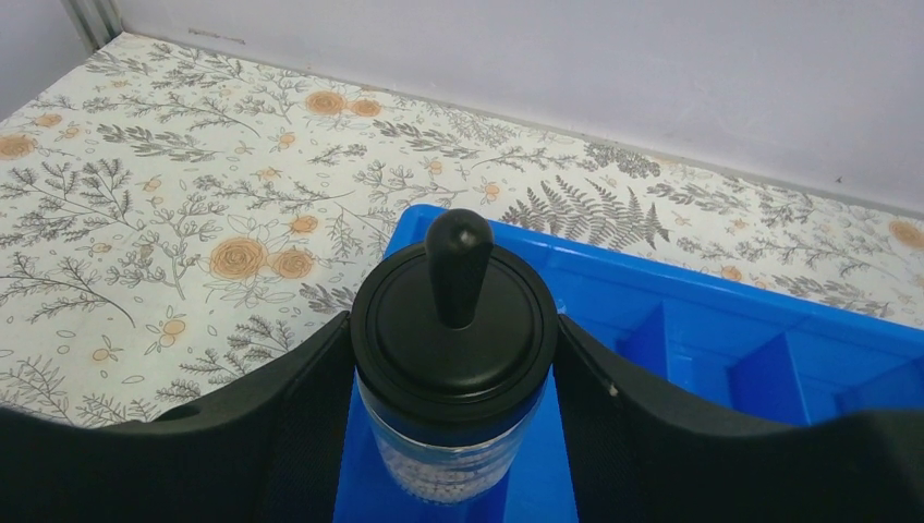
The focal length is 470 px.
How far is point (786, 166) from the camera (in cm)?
51.6
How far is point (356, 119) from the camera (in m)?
0.464
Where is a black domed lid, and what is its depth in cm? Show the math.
Position in the image: (453, 327)
Opposite edges: (375, 412), (529, 265)
Span in the image = √((529 - 375)² + (412 - 265)²) = 213 px
Actual span ≈ 6.2 cm
Depth = focal length · actual span / span in the image = 470 · 6.2 / 213 = 13.7 cm
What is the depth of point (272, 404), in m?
0.081
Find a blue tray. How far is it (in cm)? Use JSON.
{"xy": [762, 367], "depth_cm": 31.1}
